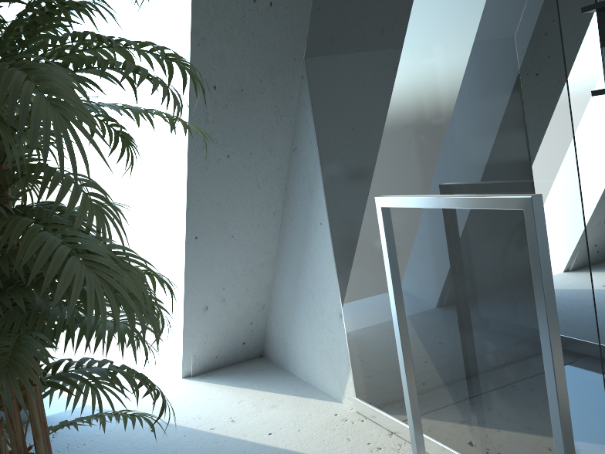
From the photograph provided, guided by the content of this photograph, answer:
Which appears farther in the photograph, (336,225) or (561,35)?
(336,225)

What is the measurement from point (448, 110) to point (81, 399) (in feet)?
7.75

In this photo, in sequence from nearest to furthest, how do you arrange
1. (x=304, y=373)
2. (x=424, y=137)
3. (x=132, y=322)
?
(x=132, y=322), (x=424, y=137), (x=304, y=373)

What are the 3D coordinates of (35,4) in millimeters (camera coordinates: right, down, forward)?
(-551, -459, 1382)

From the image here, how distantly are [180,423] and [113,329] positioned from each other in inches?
69.9

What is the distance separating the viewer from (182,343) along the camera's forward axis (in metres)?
3.26

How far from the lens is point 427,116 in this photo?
6.26 ft

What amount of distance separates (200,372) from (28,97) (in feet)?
8.78

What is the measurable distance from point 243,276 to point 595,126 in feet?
5.24

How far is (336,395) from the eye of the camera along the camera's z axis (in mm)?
2834

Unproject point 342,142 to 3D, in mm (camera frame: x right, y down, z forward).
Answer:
(138, -294, 2378)

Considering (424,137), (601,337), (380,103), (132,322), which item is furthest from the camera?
(601,337)

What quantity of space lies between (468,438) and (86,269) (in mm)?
1417

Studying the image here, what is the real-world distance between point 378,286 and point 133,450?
1.15m

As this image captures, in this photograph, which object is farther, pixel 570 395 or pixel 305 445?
pixel 305 445

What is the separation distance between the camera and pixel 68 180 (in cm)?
116

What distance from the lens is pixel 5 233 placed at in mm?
1058

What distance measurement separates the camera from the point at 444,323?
2.03m

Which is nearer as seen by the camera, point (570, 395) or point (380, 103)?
point (570, 395)

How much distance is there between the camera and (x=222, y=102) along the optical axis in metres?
2.49

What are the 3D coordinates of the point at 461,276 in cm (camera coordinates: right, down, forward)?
(44, 14, 191)

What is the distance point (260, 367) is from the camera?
11.2 feet

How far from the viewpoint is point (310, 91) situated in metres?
2.52
